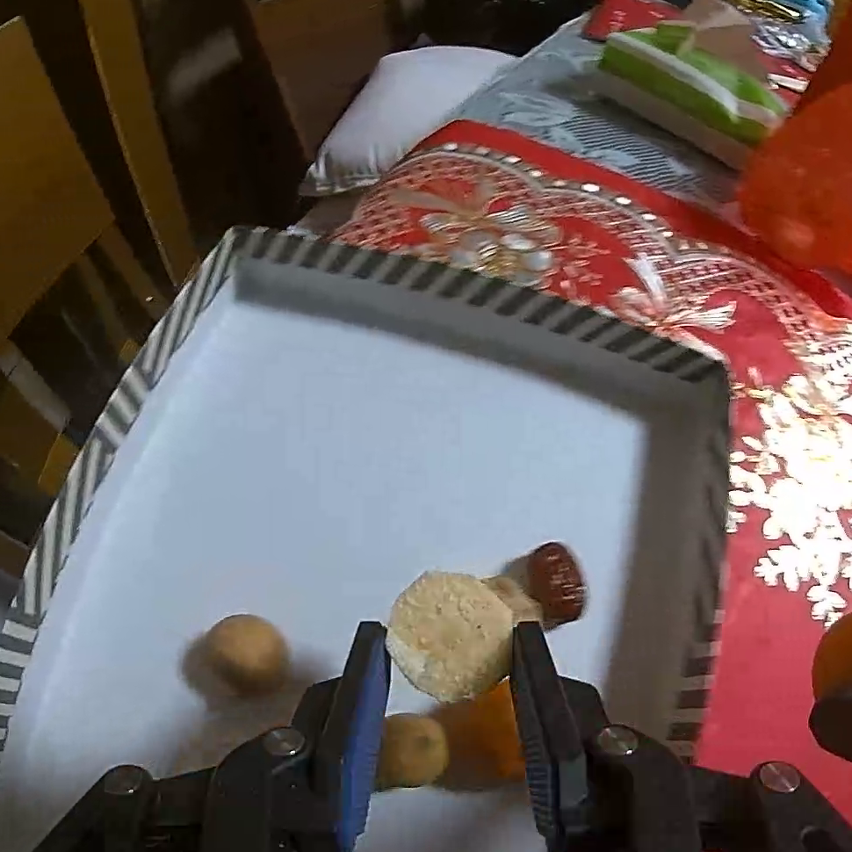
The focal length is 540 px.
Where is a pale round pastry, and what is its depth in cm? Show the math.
Pixel: (447, 630)
Edge pixels: (443, 701), (456, 573)
Size in pixels = sqrt((456 - 443)**2 + (701 - 573)**2) = 129 px
Actual size ~ 2.9 cm
Depth = focal length * actual size / size in pixels = 540 * 2.9 / 129 = 12.1 cm
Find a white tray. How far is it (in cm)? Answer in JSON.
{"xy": [340, 436], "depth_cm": 20.8}
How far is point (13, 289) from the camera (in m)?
0.351
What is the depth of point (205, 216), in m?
0.682
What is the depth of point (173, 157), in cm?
55.6
